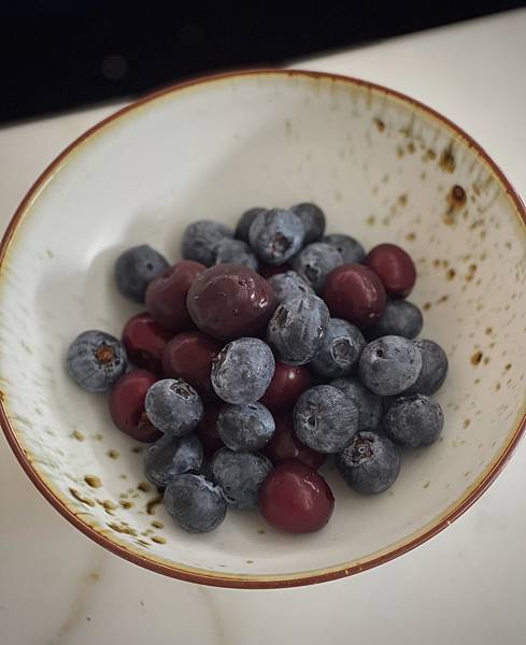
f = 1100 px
[request] How far does the camera sit from pixel (x=131, y=209)? Round it.
[reply] 12 inches
[request] Estimate depth: the red cherry at pixel (x=230, y=302). Round it.
[reply] 10 inches
[request] How far does the camera sit from the blueberry at pixel (x=298, y=328)? Round it.
[reply] 10 inches
[request] Estimate the camera's range to pixel (x=313, y=538). Round it.
[reply] 10 inches
[request] How far is pixel (x=268, y=262) from where the picture was taken? Round it.
[reply] 11 inches
